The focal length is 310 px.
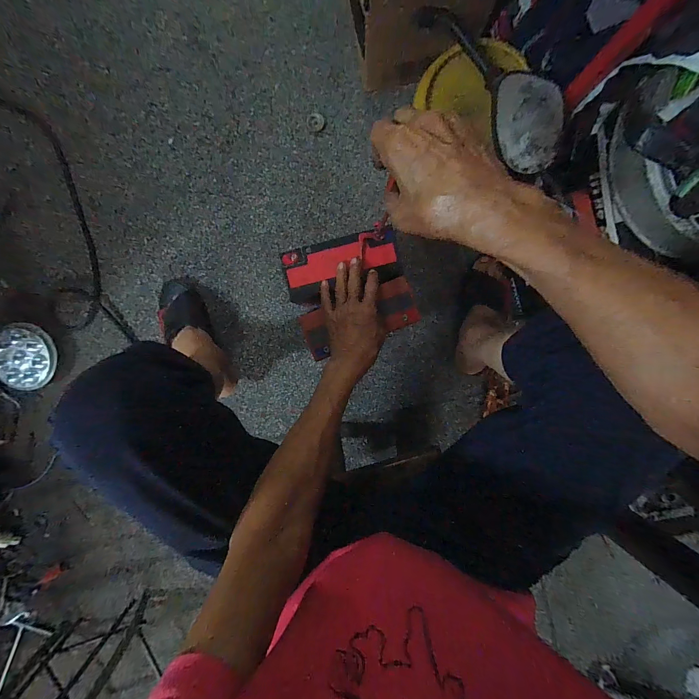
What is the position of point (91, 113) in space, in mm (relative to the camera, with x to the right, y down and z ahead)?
(-502, -460, 612)

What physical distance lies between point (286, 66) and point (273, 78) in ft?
0.112

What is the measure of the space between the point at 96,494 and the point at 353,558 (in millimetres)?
703

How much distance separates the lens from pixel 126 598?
0.690 m

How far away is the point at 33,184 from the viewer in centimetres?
64.0

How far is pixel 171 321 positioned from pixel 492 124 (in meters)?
0.635

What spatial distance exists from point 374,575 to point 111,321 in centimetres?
68.4

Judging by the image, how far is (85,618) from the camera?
0.690 m

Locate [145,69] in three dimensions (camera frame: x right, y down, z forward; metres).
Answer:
(-0.396, -0.545, 0.611)

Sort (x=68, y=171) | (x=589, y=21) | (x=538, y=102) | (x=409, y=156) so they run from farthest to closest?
1. (x=68, y=171)
2. (x=538, y=102)
3. (x=589, y=21)
4. (x=409, y=156)

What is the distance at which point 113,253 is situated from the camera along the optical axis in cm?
64.5

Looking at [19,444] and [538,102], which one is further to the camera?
[19,444]

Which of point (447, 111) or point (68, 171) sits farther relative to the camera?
point (68, 171)

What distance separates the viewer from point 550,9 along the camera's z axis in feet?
1.272

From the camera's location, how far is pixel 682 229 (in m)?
0.348

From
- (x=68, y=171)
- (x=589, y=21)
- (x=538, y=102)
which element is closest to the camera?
(x=589, y=21)

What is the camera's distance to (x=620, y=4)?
0.325 m

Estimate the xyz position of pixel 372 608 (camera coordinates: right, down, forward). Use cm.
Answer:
(2.0, 22.3, 27.1)

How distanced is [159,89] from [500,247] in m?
0.766

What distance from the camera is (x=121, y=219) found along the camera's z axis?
63.9 centimetres

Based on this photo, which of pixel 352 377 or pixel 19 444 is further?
pixel 19 444

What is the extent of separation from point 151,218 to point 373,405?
59.6cm

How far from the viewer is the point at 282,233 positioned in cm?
64.0
